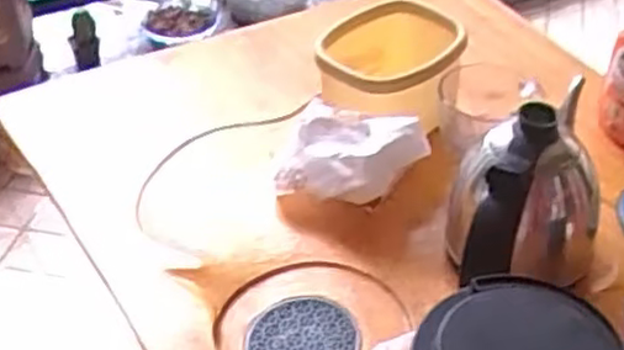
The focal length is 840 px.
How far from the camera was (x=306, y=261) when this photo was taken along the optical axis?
73.3cm

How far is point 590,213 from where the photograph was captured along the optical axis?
2.275 feet

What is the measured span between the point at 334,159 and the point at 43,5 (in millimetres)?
1767

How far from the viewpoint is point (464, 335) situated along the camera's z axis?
0.403 metres

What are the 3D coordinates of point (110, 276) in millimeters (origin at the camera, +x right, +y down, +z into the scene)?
(-174, 88, 753)

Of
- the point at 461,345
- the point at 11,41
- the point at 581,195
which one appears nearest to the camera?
the point at 461,345

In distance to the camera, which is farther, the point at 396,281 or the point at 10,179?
the point at 10,179

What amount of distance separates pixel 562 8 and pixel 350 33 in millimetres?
1830

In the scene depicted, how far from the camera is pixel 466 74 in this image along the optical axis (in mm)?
854

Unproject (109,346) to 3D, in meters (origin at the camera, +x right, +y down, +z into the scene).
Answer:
(-0.378, 0.321, 1.628)

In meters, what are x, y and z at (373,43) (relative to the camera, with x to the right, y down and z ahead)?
(0.062, -0.134, 0.850)

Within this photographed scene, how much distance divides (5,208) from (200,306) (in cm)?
124.5

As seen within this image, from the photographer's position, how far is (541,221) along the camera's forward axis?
27.25 inches

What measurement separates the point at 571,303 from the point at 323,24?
617 mm

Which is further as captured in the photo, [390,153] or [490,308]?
[390,153]

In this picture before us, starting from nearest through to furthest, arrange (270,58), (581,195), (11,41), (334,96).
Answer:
(581,195) → (334,96) → (270,58) → (11,41)

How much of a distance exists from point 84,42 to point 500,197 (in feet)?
5.073

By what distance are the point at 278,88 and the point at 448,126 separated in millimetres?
201

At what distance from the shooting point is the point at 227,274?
2.367 feet

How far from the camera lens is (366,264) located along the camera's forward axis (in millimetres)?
735

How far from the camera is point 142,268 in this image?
2.464 ft

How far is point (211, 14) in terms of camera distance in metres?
2.189

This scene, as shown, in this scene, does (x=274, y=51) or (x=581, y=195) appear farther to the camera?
(x=274, y=51)
